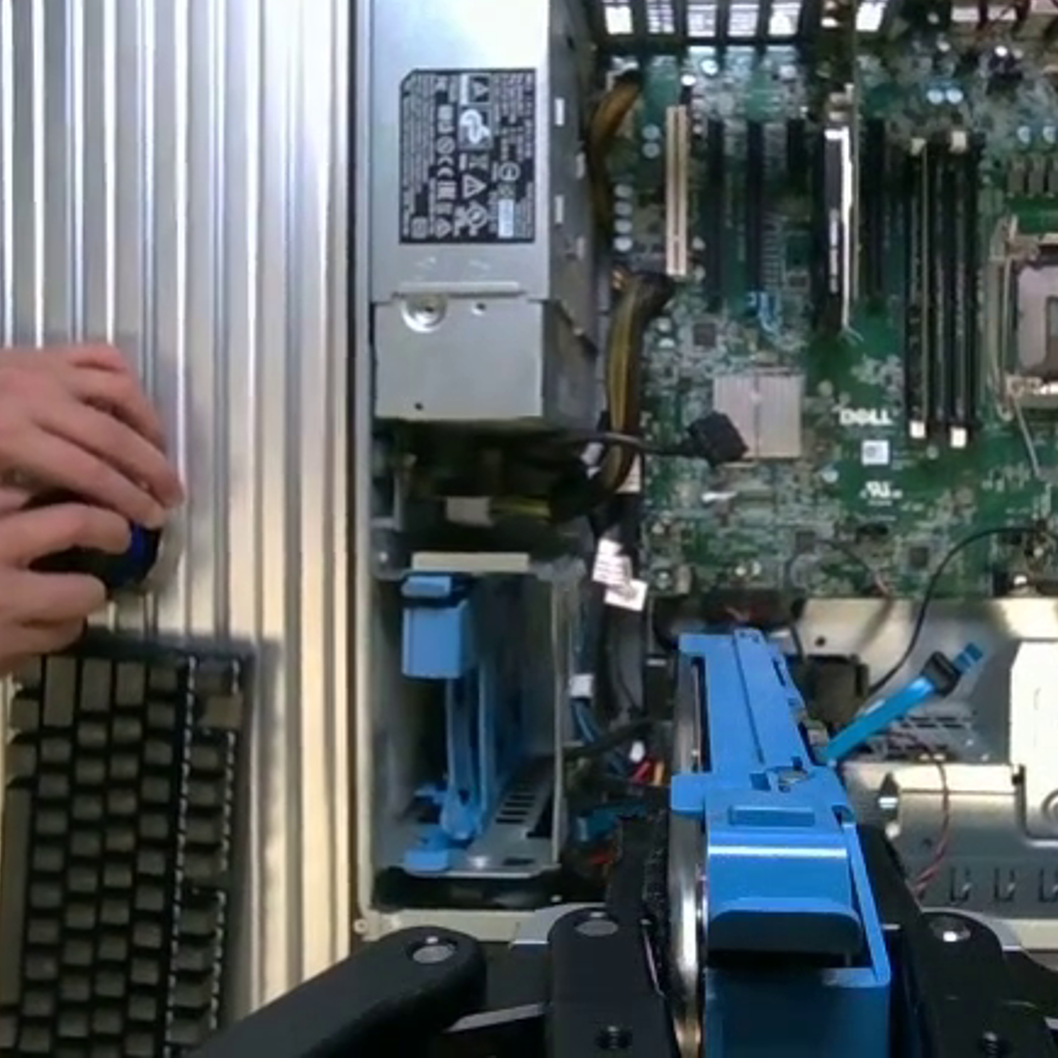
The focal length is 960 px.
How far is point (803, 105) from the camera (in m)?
0.50
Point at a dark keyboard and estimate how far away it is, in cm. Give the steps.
Location: (122, 752)
Opposite edges: (3, 844), (229, 859)
Apparent span = sqrt((229 - 3)^2 + (859 - 844)^2) = 226 px
Actual span: about 12.0 cm
Depth = focal length * actual span / apparent span = 960 * 12.0 / 226 = 51.0 cm
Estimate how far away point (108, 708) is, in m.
0.50
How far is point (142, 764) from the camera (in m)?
0.50
